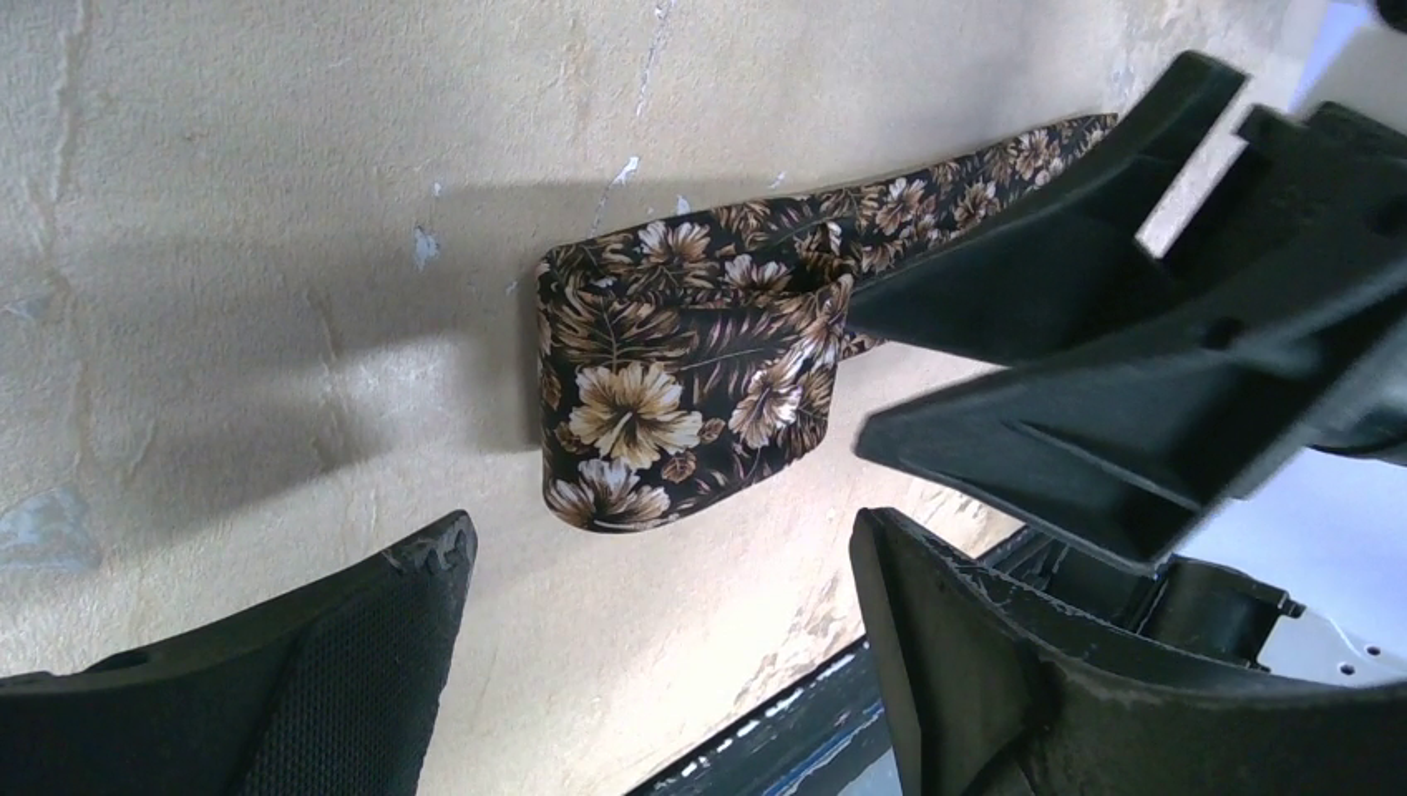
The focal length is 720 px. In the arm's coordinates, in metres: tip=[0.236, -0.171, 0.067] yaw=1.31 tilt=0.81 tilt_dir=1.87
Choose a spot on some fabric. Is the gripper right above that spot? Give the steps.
Fabric: pixel (696, 340)
Spot straight below the gripper: (629, 492)
Offset right in the image ≈ 0.013 m
Offset up in the image ≈ 0.034 m
Image right, in the arm's axes = (cos(yaw), sin(yaw)) = (cos(1.31), sin(1.31)) = (0.258, 0.966)
Image up, in the arm's axes = (-sin(yaw), cos(yaw)) = (-0.966, 0.258)
Move = offset right × image right + offset up × image up = 0.013 × (0.258, 0.966) + 0.034 × (-0.966, 0.258) = (-0.029, 0.021) m
New position = tip + move = (0.236, -0.171) + (-0.029, 0.021) = (0.207, -0.150) m
Length of the move = √((-0.029)² + 0.021²) = 0.036 m
Lined up (within 0.02 m)? 0.036 ≥ 0.02, so no
